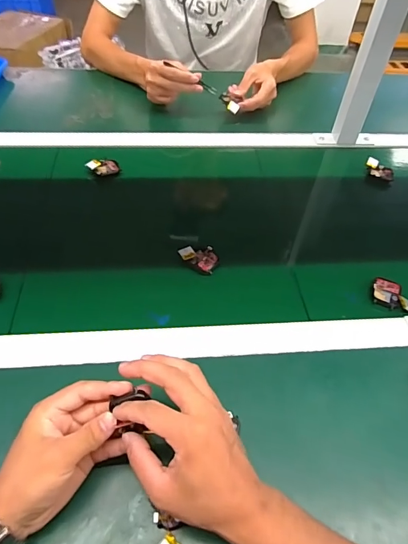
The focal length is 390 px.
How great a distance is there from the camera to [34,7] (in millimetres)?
2179

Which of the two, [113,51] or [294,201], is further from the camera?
[294,201]

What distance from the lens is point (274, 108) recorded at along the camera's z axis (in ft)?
3.168

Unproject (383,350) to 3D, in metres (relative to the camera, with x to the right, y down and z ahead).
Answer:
(0.217, 0.093, 0.476)

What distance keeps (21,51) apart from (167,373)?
83.43 inches

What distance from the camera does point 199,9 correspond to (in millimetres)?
880

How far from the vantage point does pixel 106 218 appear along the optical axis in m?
1.124

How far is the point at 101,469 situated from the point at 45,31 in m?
2.251

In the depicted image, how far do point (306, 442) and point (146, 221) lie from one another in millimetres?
819

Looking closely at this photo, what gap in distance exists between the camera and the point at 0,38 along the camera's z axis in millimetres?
1966

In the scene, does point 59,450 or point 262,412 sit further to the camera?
point 262,412

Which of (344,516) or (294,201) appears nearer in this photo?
(344,516)

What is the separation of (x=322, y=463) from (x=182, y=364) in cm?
19.1

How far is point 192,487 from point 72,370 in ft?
0.684

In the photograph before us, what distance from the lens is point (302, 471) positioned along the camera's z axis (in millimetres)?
397

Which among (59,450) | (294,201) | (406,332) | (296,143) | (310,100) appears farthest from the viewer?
(294,201)

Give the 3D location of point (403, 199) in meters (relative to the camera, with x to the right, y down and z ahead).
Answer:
(0.469, -0.173, 0.916)

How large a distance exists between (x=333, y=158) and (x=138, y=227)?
562 millimetres

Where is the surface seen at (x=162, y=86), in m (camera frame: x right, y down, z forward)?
(-0.080, -0.359, 0.746)

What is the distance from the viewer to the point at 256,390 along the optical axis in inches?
17.44

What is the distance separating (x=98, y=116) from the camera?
794 mm

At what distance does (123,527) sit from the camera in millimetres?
355

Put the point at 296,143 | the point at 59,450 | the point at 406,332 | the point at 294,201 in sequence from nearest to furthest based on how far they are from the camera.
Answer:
the point at 59,450 < the point at 406,332 < the point at 296,143 < the point at 294,201
